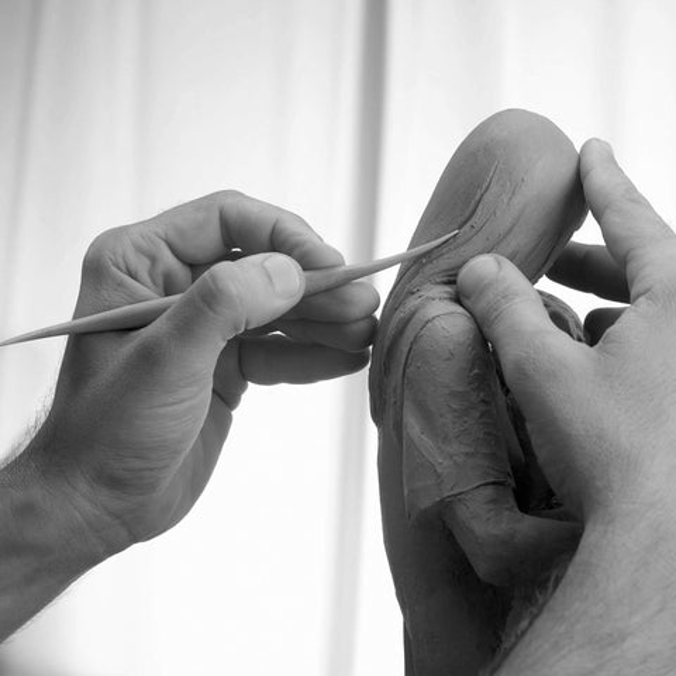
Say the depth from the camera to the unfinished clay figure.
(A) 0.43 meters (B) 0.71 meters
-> B
